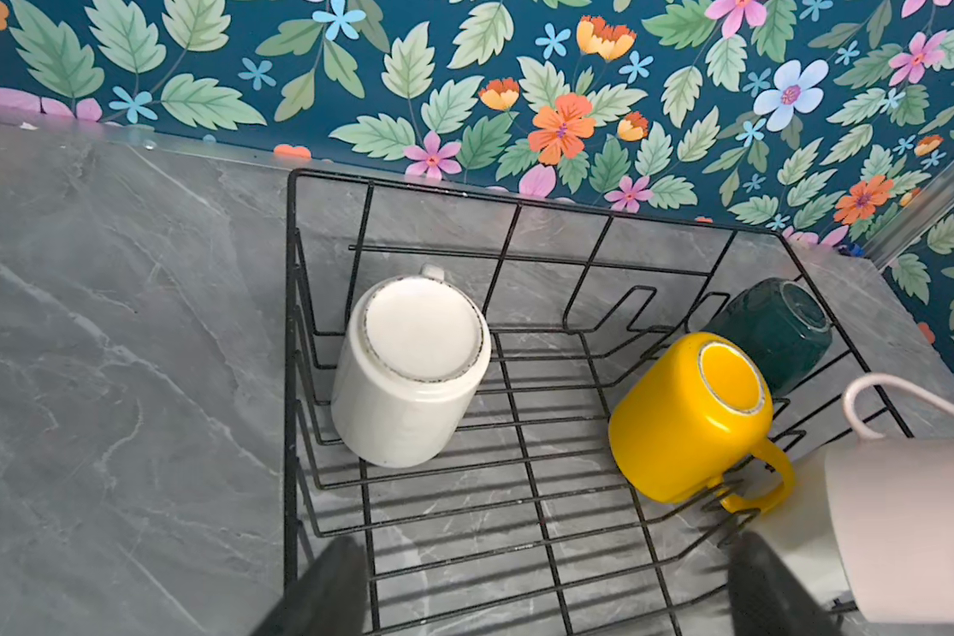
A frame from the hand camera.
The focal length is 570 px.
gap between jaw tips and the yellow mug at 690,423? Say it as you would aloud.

twenty-nine centimetres

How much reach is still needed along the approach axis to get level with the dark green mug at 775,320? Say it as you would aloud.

thirty centimetres

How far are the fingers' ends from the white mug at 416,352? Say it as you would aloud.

twenty-four centimetres

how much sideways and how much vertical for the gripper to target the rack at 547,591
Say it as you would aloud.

one centimetre left; twenty-five centimetres down

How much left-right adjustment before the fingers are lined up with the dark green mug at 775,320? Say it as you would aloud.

seventeen centimetres right

